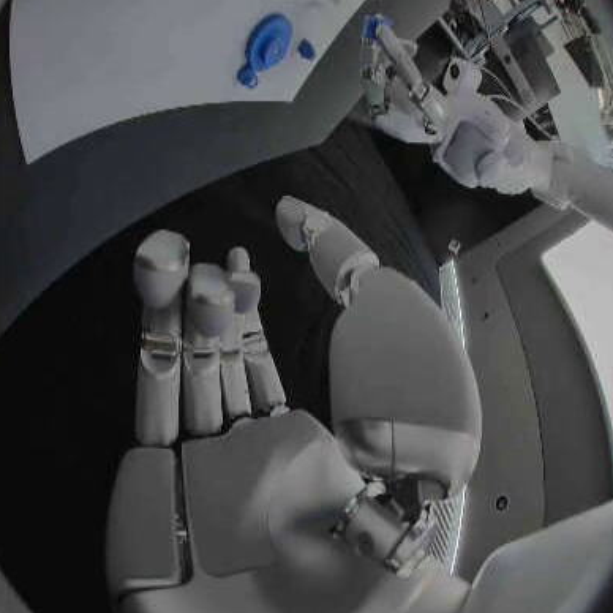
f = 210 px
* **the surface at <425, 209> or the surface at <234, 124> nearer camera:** The surface at <234, 124>
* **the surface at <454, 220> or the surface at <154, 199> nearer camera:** The surface at <154, 199>
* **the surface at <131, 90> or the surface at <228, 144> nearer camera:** The surface at <131, 90>
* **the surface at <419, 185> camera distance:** 265 cm
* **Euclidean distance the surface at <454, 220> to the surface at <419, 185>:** 74 cm
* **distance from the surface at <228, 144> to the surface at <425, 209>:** 329 cm
